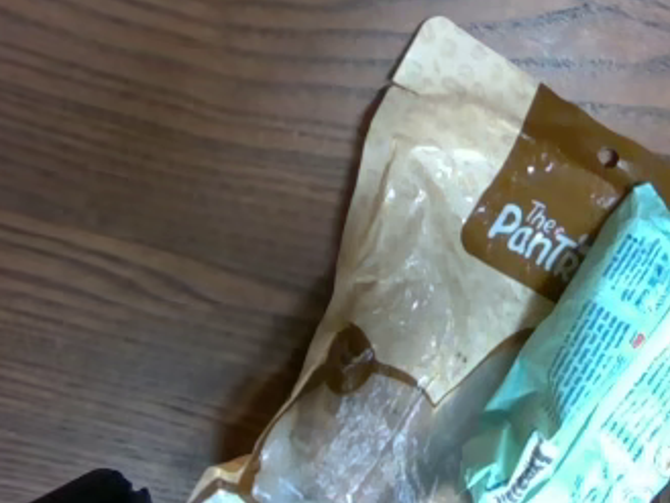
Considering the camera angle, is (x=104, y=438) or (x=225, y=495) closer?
(x=225, y=495)

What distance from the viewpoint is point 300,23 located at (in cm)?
21.7

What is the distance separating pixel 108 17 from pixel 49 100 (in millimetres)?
32

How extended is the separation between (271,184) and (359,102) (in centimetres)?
4.0

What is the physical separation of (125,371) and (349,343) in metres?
0.09

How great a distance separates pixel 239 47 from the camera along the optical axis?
21.9cm

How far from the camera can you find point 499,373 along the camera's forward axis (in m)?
0.22

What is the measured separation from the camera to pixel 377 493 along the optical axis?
0.22m

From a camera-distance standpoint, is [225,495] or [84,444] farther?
[84,444]

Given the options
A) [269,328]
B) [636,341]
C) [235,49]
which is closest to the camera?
[636,341]

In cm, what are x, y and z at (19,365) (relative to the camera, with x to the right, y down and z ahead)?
(-10.6, 3.9, 24.7)

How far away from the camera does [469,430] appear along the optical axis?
0.704ft

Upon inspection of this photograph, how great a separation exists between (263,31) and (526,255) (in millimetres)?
110

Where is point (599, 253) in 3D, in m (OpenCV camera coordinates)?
(0.087, 0.000, 0.206)

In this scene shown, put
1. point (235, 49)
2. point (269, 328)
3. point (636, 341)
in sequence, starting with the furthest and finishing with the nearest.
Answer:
point (269, 328), point (235, 49), point (636, 341)

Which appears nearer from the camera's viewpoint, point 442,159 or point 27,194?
point 442,159

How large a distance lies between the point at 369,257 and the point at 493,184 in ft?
0.15

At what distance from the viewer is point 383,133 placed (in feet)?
0.69

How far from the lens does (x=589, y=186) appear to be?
21.0 centimetres

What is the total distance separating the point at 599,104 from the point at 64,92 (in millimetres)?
174

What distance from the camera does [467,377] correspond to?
0.21 metres

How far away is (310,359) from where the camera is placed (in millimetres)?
220

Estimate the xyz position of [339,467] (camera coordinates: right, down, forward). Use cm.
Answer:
(0.2, 7.0, 21.6)
